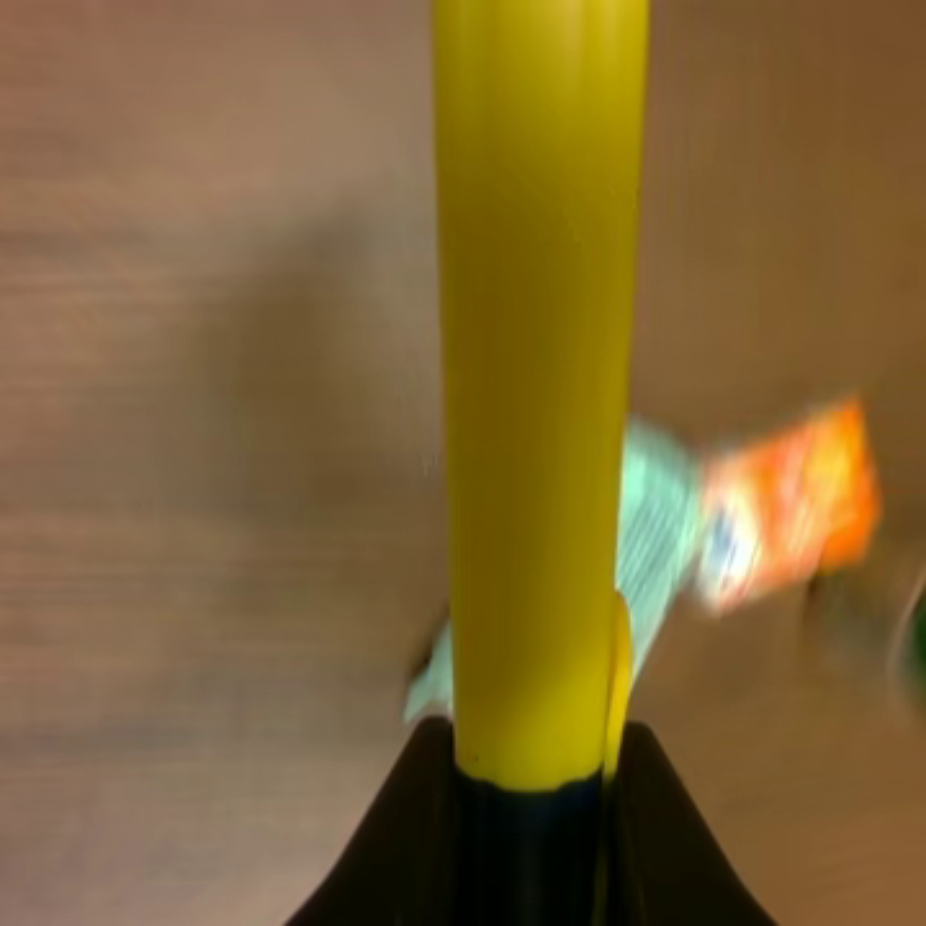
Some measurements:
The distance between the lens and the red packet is 31.3 cm.
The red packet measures 5.5 cm across.
